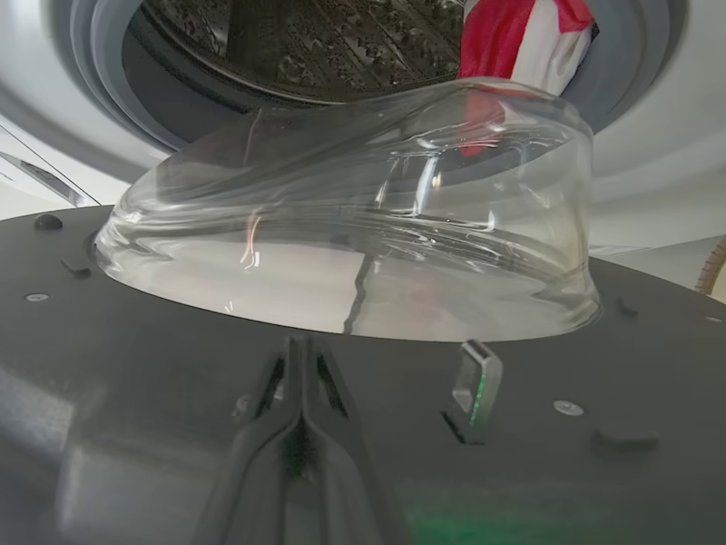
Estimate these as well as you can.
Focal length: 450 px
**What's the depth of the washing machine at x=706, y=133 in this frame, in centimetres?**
It's 31.3cm away.

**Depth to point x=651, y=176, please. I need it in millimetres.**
It's about 379mm away.

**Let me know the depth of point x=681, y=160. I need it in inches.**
Looks like 13.7in.

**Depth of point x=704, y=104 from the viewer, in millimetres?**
About 279mm from the camera.

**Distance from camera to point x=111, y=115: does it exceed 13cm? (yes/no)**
Yes

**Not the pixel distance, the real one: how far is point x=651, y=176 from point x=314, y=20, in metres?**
Straight line: 0.328m.

